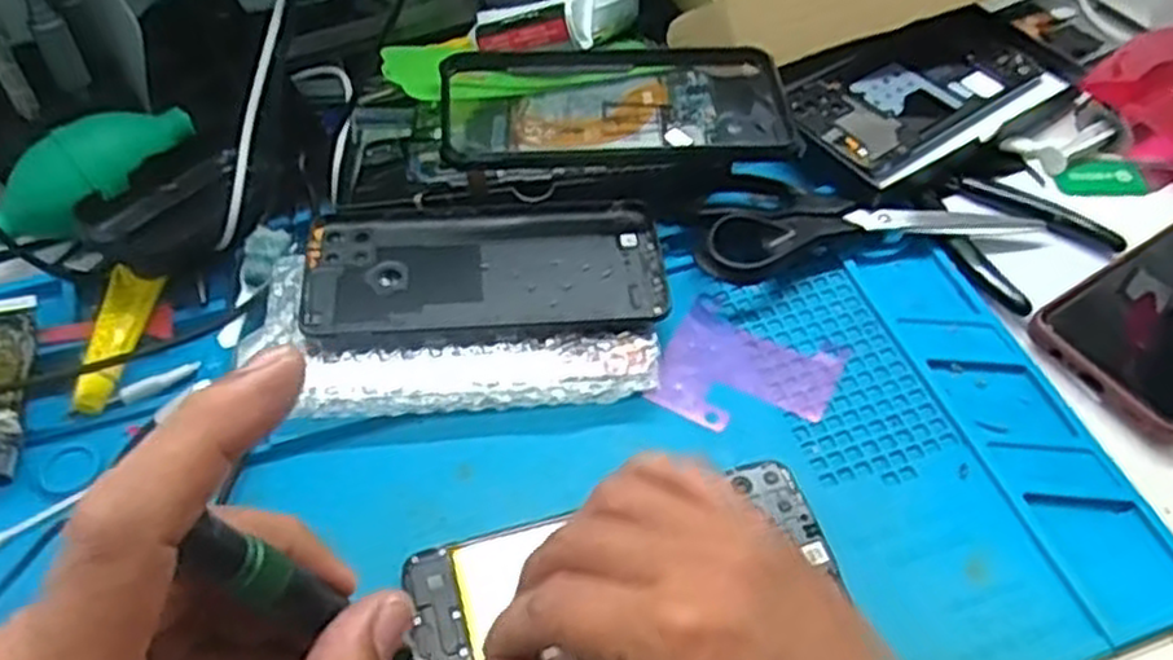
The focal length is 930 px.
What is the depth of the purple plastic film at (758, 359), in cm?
41.8
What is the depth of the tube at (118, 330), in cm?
41.5
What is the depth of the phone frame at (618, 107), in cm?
46.1
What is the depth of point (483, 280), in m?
0.430
